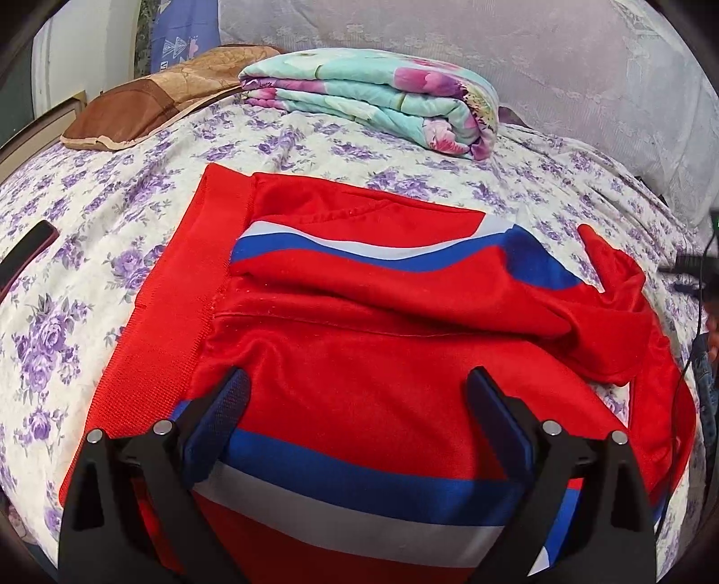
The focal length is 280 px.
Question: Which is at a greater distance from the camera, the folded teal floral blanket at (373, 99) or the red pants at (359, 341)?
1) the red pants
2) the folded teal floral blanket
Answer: 2

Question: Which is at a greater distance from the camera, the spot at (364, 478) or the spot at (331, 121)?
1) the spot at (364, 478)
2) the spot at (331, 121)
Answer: 2

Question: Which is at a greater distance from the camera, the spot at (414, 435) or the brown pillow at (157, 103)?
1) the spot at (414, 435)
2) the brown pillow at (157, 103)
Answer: 2

